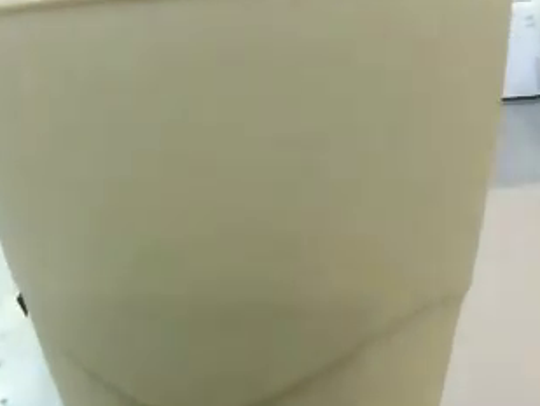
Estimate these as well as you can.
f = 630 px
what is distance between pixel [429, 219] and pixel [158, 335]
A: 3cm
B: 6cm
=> A: 3cm
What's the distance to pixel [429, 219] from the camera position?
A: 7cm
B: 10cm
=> A: 7cm
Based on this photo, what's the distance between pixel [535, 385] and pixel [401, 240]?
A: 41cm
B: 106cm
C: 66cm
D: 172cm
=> A: 41cm
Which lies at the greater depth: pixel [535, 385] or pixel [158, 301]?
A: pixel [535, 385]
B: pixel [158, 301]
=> A: pixel [535, 385]
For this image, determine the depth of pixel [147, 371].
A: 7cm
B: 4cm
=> A: 7cm
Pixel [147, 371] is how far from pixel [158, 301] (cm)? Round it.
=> 1cm
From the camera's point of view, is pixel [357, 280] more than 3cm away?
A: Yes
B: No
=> A: Yes
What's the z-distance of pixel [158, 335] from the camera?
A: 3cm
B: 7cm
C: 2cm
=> B: 7cm
